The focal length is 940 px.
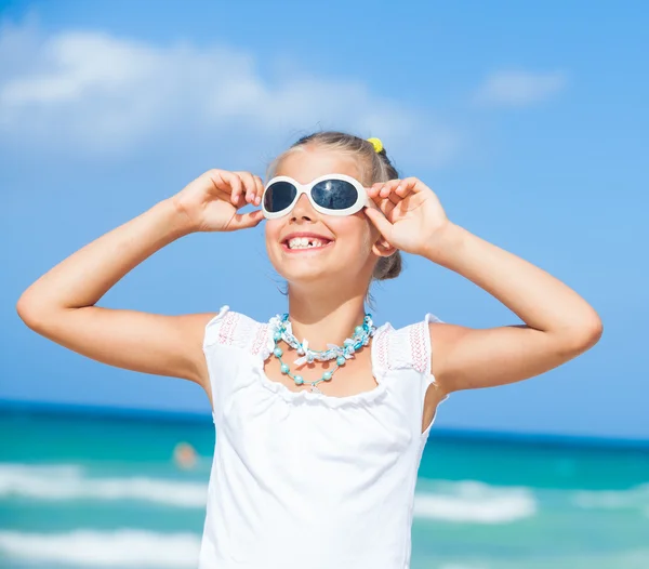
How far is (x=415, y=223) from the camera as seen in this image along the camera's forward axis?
2.70m

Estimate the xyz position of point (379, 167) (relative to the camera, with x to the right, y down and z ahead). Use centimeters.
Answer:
(17, -37, 296)

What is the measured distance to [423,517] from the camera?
38.5ft

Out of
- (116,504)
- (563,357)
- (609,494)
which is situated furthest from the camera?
(609,494)

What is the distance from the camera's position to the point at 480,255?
257cm

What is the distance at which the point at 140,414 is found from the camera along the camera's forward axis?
33062mm

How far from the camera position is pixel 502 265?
2561 millimetres

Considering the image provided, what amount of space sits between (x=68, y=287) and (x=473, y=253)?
3.89 feet

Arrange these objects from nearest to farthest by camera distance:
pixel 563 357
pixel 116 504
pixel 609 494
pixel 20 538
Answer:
pixel 563 357
pixel 20 538
pixel 116 504
pixel 609 494

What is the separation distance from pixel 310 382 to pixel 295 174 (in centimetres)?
61

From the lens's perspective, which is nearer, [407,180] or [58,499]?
[407,180]

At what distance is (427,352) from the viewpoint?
8.64 ft

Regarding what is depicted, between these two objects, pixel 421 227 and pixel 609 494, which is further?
pixel 609 494

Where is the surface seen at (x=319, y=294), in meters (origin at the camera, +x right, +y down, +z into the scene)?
(-0.01, 0.03, 2.75)

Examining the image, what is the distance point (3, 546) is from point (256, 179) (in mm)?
8323

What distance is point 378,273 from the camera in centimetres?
309

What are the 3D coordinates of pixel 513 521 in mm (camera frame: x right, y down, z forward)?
(2451, 3083, 12219)

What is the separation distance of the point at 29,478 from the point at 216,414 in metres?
12.6

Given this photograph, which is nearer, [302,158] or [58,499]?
[302,158]

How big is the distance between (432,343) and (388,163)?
0.72m

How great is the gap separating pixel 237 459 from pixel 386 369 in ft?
1.58

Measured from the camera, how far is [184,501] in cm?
1252

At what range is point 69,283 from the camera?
110 inches
